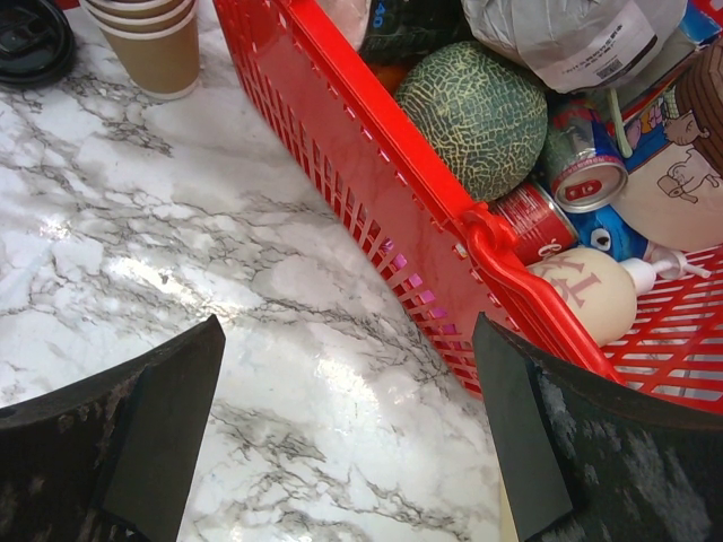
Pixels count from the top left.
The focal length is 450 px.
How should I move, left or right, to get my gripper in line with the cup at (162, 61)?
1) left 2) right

1

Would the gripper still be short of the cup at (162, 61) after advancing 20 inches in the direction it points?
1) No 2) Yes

1

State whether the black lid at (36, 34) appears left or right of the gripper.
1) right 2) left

2

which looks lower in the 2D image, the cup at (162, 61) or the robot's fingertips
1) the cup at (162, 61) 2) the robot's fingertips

2

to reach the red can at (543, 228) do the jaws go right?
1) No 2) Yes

2

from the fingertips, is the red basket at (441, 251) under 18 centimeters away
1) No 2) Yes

2

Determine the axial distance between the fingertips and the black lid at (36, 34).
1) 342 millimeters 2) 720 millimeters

1

